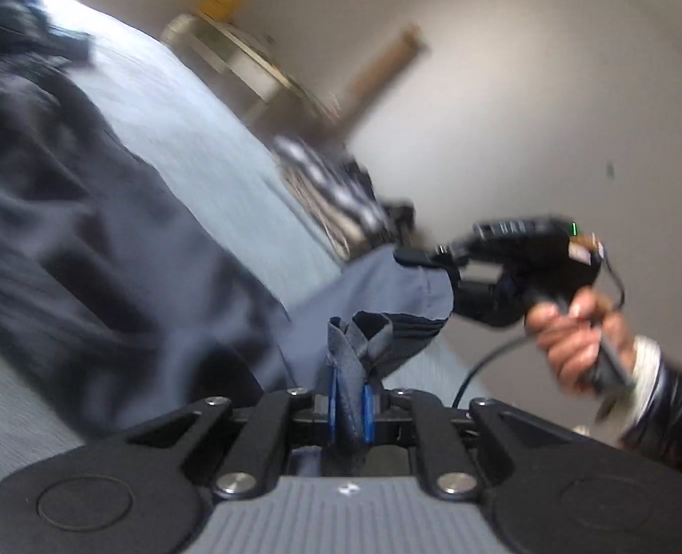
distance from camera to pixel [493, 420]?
About 79 mm.

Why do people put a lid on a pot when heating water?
A lid keeps the heat in so the water boils faster.

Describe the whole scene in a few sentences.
A gripper at the bottom of the view is pinching part of a dark grey-blue cloth that lies spread on a pale blue surface. On the right, a person's hand holds a black handheld device with a cable, which is also by the cloth. A pile of folded fabric and some blurry items sit farther back near a plain wall.

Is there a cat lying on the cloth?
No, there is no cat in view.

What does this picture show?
It shows a tilted, slightly blurry view of dark fabric being handled by a gripper and a hand-held device on a light blue surface.

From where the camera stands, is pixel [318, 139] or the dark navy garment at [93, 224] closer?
The dark navy garment at [93, 224].

